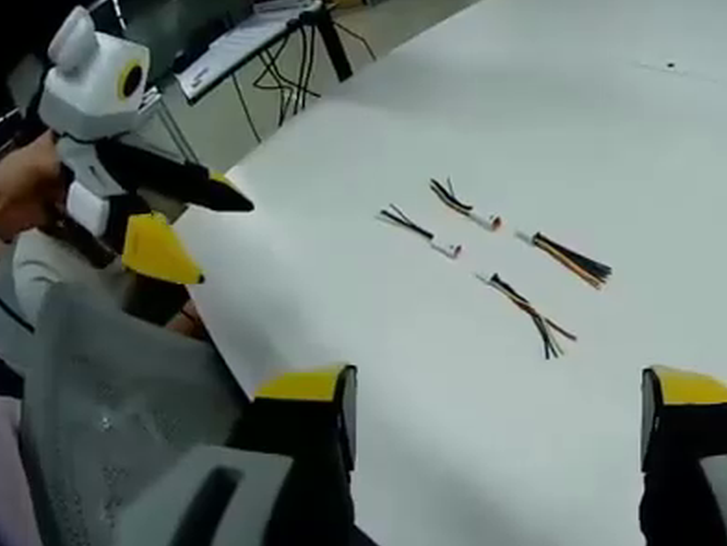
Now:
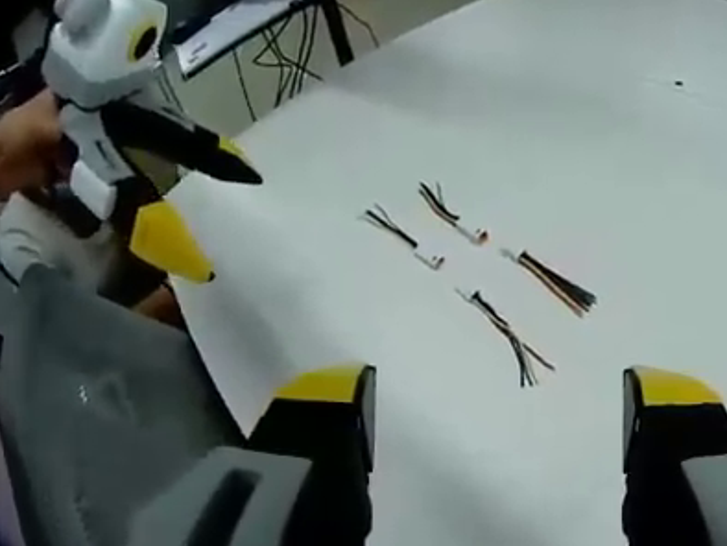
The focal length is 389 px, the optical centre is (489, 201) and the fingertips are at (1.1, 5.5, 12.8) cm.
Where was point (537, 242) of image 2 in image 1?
[550, 226]
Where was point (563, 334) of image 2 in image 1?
[583, 306]
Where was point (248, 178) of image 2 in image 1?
[241, 205]
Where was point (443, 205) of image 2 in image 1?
[455, 197]
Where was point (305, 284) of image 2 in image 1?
[324, 286]
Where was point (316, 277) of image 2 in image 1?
[335, 278]
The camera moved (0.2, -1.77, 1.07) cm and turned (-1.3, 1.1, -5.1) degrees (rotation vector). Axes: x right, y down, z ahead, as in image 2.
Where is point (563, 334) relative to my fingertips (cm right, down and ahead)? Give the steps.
Same point in image 1: (583, 306)
Lens distortion: too large to triangulate
Depth by eye: about 24.4 cm
Right of the camera: about 4.9 cm
Down from the camera: about 8.8 cm
Offset = (right, down, depth) - fingertips = (4.9, 8.8, 24.4) - (1.1, 5.5, 12.8) = (3.8, 3.3, 11.6) cm
Would closing now pinch that exact spot? no
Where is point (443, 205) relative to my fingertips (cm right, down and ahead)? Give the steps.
Same point in image 1: (455, 197)
Lens distortion: small
Corrected for the turn = (455, 197) rotated by (1.3, -1.1, 5.1) degrees = (448, 185)
Disparity in y = 185 - 205 = -20 px
Pixels from centre = 185 - 201 = -16 px
Depth = (focal length * move down - pixels from centre * move ahead) / disparity = (389 * (-1.77) - (-16) * 1.07) / (-20) = (-688.53 - (-17.12)) / (-20) = -671.41 / (-20) = 33.6 cm
Right of the camera = (x - centre x) * depth / focal length = (443 - 489) * 33.6 / 389 = -4.0 cm
Down from the camera = (y - centre y) * depth / focal length = (205 - 201) * 33.6 / 389 = 0.3 cm
Offset = (right, down, depth) - fingertips = (-4.0, 0.3, 33.6) - (1.1, 5.5, 12.8) = (-5.1, -5.2, 20.8) cm
Would closing now pinch that exact spot? no
